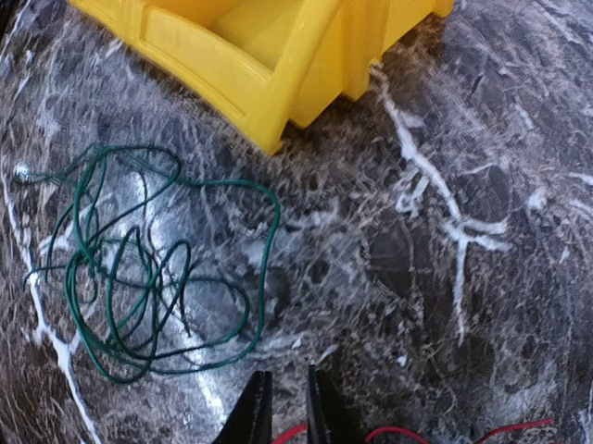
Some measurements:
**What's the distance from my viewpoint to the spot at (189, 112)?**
16.1 cm

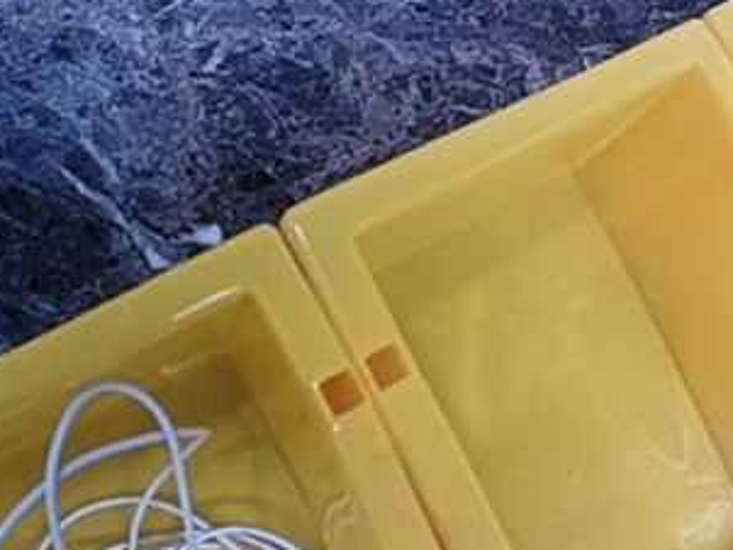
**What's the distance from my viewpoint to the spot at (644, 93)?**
18.7 cm

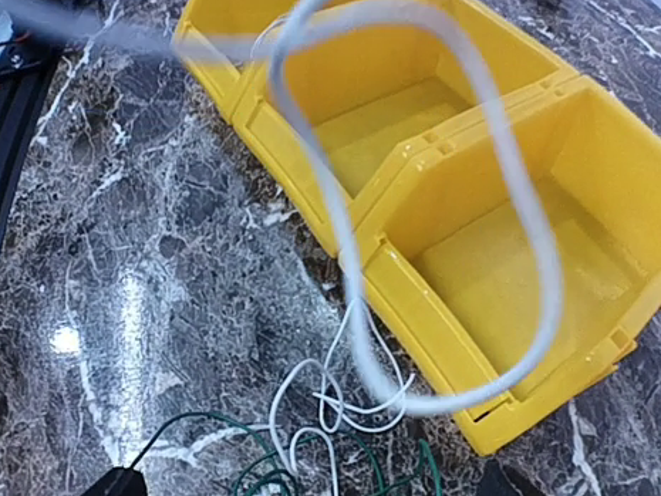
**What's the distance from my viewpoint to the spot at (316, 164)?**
25.6 cm

